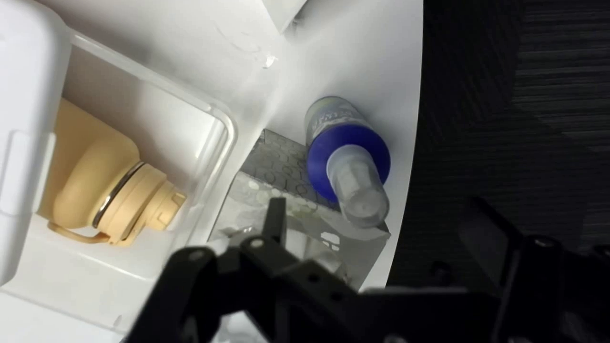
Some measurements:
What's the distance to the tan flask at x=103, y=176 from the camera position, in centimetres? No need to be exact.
27 centimetres

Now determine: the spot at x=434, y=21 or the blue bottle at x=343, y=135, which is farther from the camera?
the spot at x=434, y=21

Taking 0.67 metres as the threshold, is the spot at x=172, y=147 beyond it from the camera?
nope

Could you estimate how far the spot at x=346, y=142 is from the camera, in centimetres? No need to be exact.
23 centimetres

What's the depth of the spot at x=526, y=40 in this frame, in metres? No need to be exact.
1.01 metres

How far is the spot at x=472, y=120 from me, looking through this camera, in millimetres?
1085 millimetres

